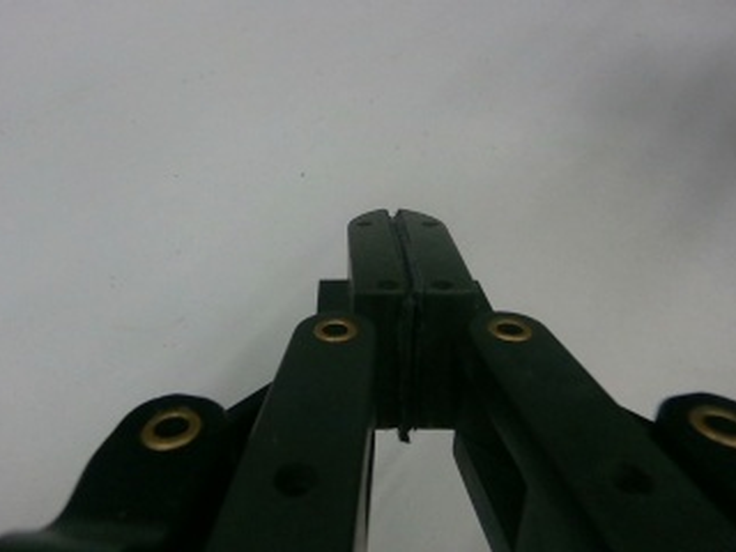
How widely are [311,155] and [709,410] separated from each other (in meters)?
0.175

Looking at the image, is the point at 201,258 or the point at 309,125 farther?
the point at 309,125

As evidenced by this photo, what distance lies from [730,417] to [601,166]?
0.179 m

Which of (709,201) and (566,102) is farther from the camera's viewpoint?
(566,102)

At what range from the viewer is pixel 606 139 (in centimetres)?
22.9

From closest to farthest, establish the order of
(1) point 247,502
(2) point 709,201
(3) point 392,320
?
1. (1) point 247,502
2. (3) point 392,320
3. (2) point 709,201

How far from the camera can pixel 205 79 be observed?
23.3 cm

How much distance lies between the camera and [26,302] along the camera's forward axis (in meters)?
0.163

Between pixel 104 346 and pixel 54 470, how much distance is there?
0.125ft

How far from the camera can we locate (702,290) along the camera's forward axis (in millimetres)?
185

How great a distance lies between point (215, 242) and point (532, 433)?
14.8 centimetres

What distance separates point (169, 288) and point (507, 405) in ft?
0.449

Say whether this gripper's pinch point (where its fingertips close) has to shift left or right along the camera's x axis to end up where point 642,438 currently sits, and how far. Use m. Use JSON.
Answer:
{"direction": "right", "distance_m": 0.024}

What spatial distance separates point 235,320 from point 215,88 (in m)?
0.123

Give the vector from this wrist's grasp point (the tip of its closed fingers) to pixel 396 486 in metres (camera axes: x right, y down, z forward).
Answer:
(0.001, 0.057, 0.027)

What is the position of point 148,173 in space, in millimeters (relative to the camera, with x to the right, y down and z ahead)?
(-88, -41, 198)

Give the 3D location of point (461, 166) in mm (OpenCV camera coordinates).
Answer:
(39, -46, 212)

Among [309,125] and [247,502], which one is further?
[309,125]

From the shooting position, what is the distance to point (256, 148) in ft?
0.688

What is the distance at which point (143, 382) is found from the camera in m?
0.150

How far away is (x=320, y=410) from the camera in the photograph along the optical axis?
0.201 feet

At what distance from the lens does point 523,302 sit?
0.581ft

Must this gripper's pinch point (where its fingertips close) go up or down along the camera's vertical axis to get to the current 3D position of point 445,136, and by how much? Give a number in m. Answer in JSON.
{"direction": "up", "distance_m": 0.064}

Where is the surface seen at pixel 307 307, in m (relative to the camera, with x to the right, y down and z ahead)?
(-0.021, 0.011, 0.169)

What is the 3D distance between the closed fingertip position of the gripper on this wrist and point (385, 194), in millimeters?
95

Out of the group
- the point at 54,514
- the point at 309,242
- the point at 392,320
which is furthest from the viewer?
the point at 309,242

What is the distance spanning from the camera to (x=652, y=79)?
258 mm
